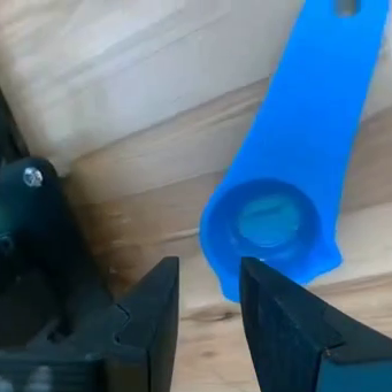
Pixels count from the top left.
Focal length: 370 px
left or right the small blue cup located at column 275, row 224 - Right.
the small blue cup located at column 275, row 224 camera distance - 6 in.
